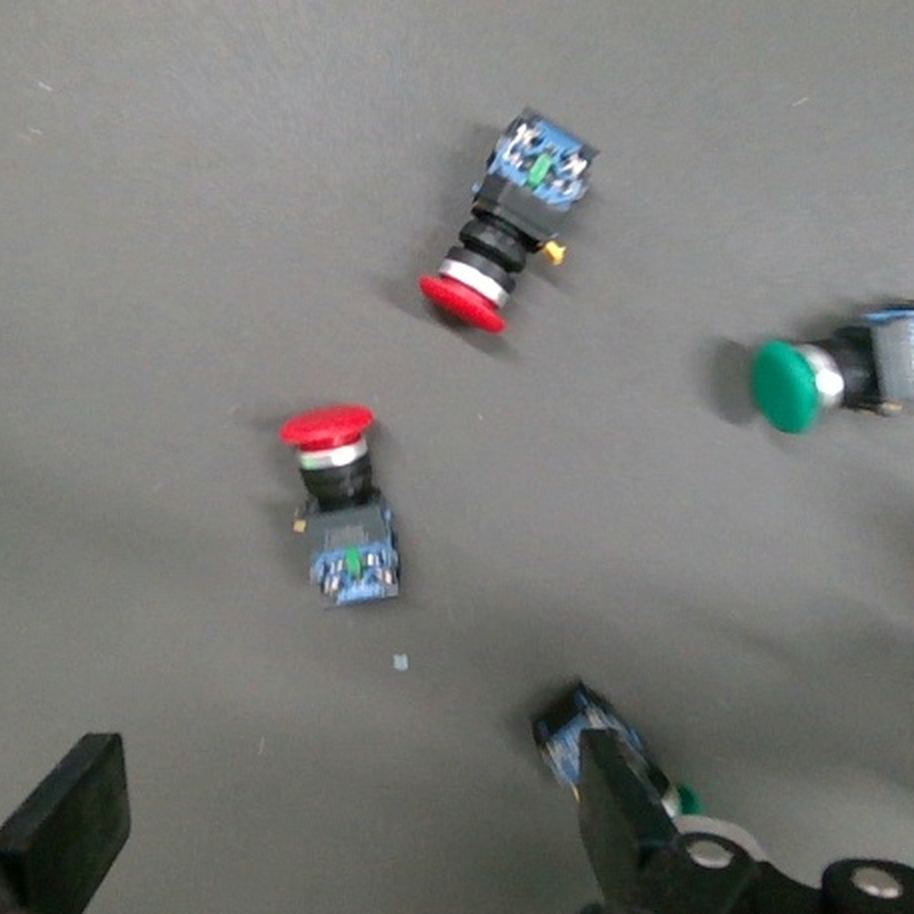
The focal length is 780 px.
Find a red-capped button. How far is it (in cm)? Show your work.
Position in the image: (329, 429)
Edges: (280, 437), (372, 419)
Span in the image = √((372 − 280)² + (437 − 419)²) = 94 px
Real span ≈ 3.8 cm
Depth = focal length × real span / span in the image = 780 × 3.8 / 94 = 31.5 cm
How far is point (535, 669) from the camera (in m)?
0.355
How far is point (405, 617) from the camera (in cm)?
35.0
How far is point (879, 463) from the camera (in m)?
0.334
